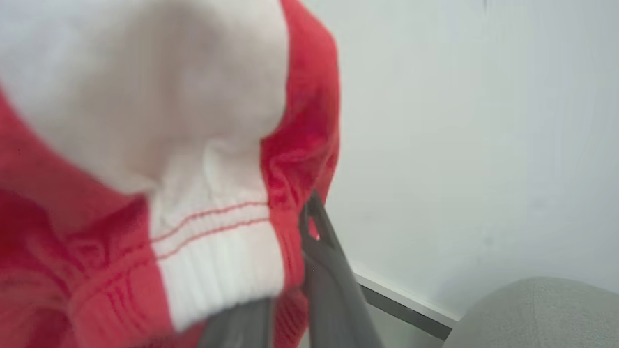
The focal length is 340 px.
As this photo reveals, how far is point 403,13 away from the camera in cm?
49.4

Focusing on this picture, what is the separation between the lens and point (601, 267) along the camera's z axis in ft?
1.591

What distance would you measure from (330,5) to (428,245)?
0.437 meters

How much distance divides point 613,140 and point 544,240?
0.170 meters

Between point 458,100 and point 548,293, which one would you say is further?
point 458,100

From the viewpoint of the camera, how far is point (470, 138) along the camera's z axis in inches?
20.12

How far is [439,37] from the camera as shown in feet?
1.589

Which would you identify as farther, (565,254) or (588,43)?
(565,254)

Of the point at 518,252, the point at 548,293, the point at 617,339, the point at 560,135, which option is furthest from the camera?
the point at 518,252

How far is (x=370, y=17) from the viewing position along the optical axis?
1.695ft

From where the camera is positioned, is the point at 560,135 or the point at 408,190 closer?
the point at 560,135

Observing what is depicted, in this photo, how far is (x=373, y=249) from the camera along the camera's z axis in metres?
0.655

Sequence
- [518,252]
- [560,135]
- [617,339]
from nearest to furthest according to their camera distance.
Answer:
[617,339], [560,135], [518,252]

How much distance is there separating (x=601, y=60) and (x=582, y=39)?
35 mm

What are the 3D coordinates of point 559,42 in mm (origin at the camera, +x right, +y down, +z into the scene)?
(316, -166, 425)

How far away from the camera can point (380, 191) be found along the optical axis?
607mm

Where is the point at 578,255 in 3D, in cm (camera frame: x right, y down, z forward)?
(40.5, 12.3, 49.5)

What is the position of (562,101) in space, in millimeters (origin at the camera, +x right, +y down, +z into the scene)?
(335, -96, 444)

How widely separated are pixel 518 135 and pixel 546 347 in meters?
0.282

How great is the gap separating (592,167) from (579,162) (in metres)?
0.017

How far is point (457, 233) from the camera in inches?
22.39

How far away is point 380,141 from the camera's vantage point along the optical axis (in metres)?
0.576

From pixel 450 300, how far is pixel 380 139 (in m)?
0.331
